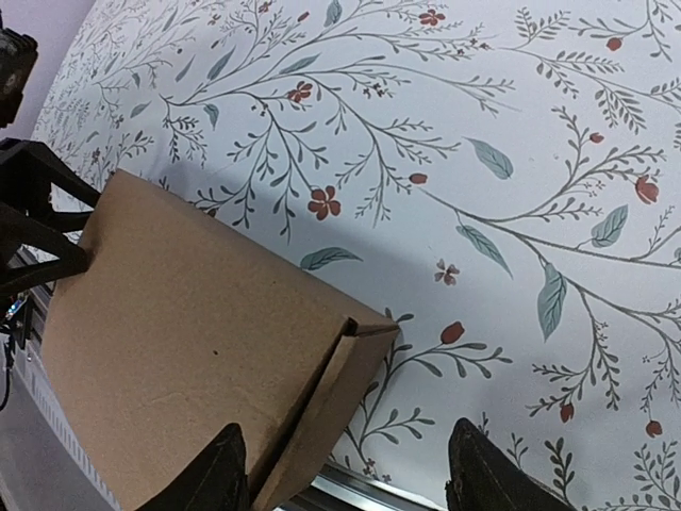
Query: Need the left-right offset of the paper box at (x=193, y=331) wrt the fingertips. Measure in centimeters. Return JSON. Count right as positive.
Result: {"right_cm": -5.9}
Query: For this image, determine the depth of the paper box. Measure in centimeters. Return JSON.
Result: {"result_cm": 13.0}
